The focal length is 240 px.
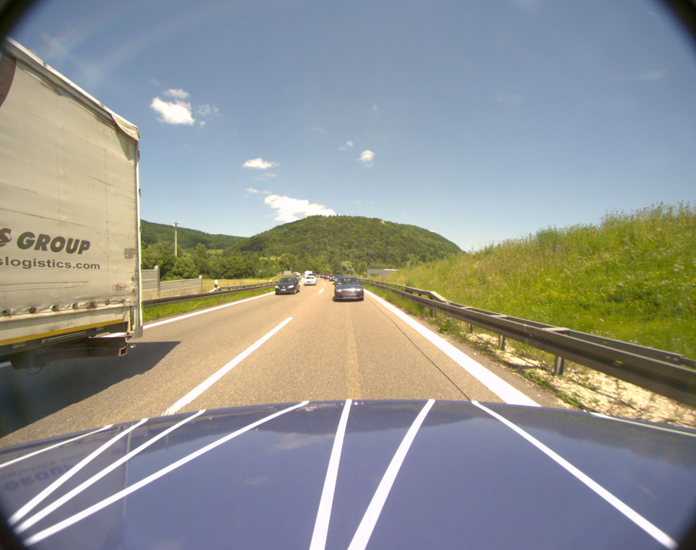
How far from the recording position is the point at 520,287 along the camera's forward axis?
9.91 meters

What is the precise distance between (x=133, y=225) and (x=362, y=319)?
675 cm

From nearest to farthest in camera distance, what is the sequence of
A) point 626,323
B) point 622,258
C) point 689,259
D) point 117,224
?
point 117,224, point 626,323, point 689,259, point 622,258

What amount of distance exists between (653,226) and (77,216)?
46.5 feet

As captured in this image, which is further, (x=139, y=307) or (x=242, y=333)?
(x=242, y=333)

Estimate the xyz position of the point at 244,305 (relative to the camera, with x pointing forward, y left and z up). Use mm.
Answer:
(13976, 6019, -1603)

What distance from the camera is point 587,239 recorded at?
9900 mm

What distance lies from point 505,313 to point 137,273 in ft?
31.2

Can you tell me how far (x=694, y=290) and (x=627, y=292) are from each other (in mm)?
984

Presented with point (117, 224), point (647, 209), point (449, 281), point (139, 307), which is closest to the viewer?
point (117, 224)

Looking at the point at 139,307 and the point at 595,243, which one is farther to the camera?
the point at 595,243

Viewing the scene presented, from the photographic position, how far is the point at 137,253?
12.8ft

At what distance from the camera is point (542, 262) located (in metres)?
10.5

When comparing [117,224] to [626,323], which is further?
[626,323]

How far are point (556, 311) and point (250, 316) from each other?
1074 centimetres

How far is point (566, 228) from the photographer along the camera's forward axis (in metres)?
11.6

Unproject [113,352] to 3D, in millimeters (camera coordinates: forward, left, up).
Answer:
(3654, 3522, -1118)

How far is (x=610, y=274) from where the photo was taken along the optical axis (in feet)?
25.2

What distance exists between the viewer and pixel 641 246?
7.34 metres

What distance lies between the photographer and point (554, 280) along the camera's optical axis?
898 centimetres

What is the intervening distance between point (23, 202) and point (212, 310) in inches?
413

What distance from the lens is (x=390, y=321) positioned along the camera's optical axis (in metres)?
8.40

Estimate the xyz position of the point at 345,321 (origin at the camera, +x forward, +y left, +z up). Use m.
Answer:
(8.72, 0.14, -1.54)
